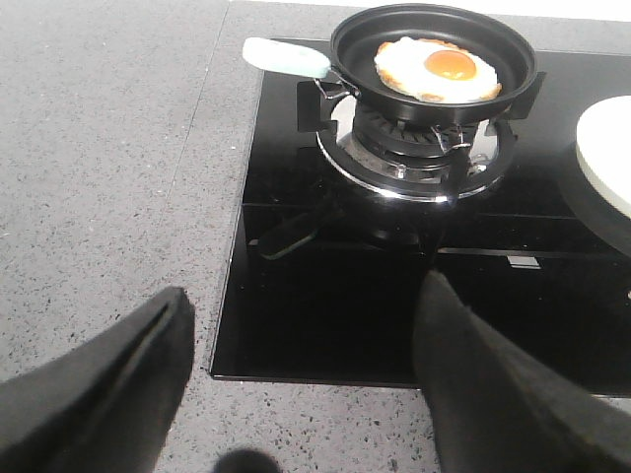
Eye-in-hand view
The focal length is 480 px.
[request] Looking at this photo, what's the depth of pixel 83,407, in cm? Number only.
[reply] 6.9
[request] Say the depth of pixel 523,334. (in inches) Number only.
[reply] 12.6
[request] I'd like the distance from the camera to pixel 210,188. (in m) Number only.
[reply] 0.404
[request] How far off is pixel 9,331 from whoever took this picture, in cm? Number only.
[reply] 31.2
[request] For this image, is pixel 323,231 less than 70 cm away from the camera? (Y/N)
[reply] Y.
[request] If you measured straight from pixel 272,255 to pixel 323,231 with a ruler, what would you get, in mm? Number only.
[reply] 45
